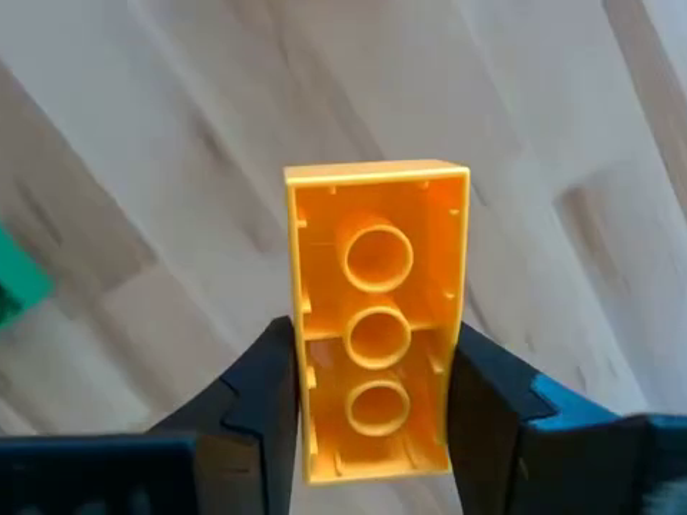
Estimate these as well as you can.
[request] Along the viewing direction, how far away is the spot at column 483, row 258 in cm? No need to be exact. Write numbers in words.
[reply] Nineteen centimetres.
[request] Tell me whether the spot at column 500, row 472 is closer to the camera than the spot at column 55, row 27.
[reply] Yes.
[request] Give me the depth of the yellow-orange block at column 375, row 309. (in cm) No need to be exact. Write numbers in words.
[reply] Nine centimetres.
